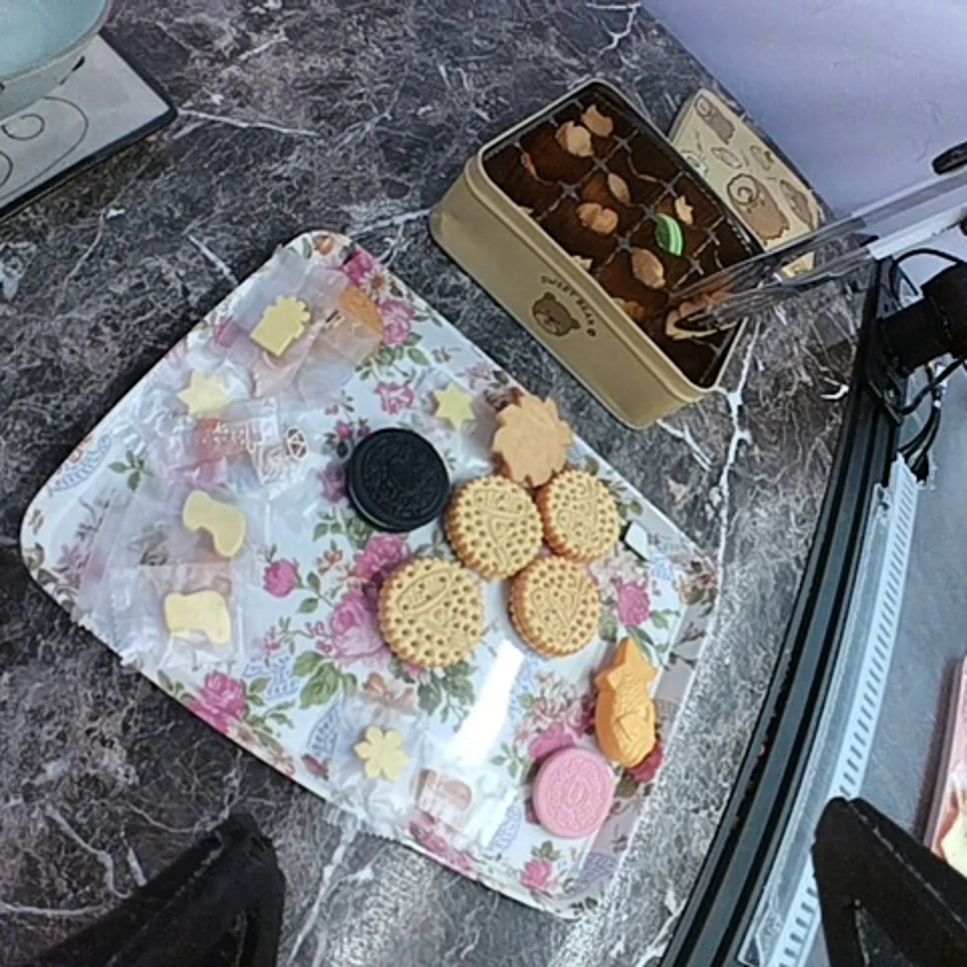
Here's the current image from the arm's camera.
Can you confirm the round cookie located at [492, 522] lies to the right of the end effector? No.
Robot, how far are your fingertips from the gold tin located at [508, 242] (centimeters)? 31.0
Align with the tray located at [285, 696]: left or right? left
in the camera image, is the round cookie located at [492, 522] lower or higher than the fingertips Higher.
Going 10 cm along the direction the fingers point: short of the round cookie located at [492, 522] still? Yes.
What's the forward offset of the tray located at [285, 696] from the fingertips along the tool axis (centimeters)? 13.3
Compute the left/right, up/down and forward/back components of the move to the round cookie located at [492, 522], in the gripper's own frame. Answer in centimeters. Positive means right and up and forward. -2.3, -5.6, 21.8
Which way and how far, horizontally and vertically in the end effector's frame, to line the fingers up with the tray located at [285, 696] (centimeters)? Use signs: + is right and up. -10.1, -9.0
